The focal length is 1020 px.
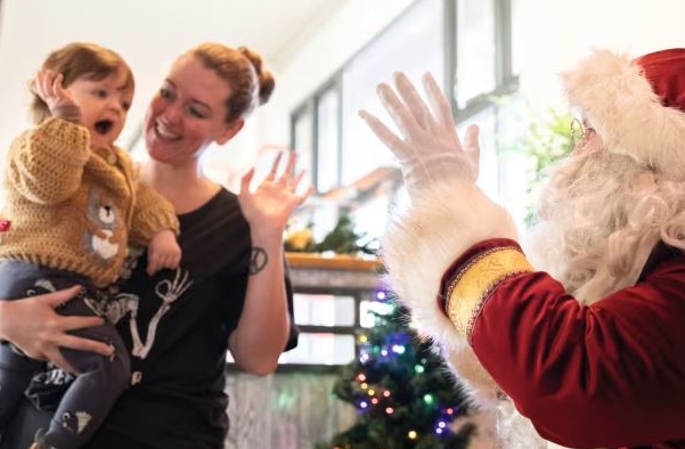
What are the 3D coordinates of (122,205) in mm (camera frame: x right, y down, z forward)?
(-427, -37, 1996)

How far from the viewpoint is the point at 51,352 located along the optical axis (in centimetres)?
186

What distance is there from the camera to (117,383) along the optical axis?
182 cm

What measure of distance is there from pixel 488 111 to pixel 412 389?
9.80ft

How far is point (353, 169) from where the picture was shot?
27.1ft

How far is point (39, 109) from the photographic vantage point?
2123mm

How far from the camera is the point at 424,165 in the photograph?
4.65 ft

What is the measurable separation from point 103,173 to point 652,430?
4.02 feet

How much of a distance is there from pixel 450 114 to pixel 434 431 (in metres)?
2.04

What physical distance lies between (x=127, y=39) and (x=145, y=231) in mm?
7103

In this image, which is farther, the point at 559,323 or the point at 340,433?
the point at 340,433

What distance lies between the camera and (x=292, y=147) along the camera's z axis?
9.86 m

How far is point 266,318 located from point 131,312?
254mm

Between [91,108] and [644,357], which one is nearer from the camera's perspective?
[644,357]

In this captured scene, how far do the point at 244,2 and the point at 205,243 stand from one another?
6212mm

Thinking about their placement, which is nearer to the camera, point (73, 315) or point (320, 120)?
point (73, 315)

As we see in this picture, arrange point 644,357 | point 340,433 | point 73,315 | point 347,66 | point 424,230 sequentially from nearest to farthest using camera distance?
1. point 644,357
2. point 424,230
3. point 73,315
4. point 340,433
5. point 347,66

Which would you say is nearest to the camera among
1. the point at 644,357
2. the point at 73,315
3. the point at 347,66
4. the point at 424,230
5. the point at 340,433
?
the point at 644,357

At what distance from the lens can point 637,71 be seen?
1.43 m

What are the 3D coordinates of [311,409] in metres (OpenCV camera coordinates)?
(-0.10, 0.63, 3.49)

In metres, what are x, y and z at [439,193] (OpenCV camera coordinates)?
(0.13, -0.04, 1.38)

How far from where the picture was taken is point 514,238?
4.62 feet

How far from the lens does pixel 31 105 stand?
2131mm
